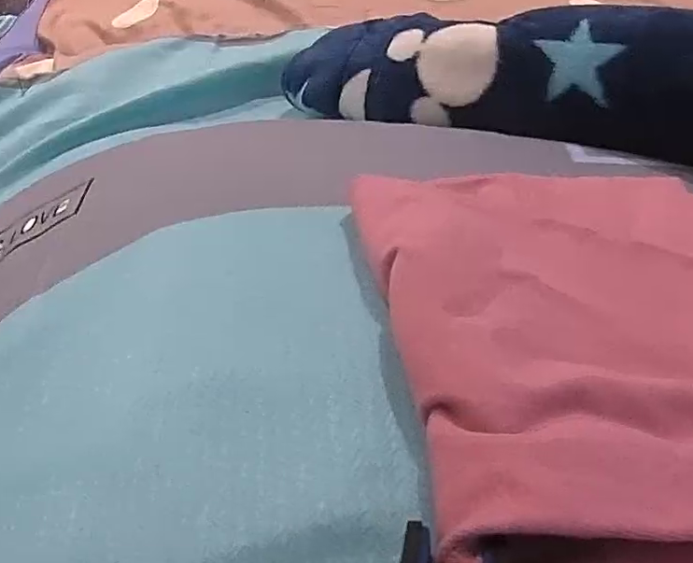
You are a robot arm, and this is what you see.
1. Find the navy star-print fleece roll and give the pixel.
(571, 80)
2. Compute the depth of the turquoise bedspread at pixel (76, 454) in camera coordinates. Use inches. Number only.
6.0
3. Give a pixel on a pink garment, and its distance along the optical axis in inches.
(683, 359), 6.2 inches
